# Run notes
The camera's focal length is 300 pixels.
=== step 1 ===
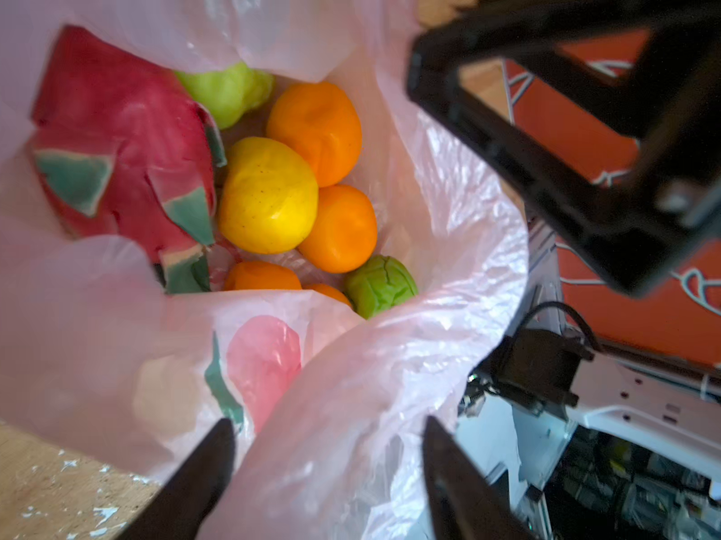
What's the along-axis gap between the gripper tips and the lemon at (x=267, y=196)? 12.5 cm
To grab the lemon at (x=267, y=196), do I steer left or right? Left
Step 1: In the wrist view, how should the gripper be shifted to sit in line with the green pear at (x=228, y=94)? Left: 5.8 cm, up: 9.0 cm
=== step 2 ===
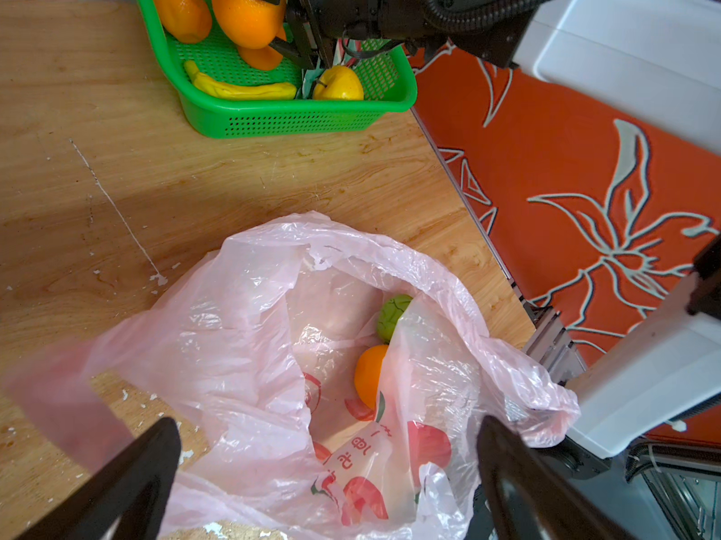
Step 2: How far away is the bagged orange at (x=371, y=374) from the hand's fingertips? 27.8 cm
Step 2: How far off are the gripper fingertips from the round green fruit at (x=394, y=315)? 29.6 cm
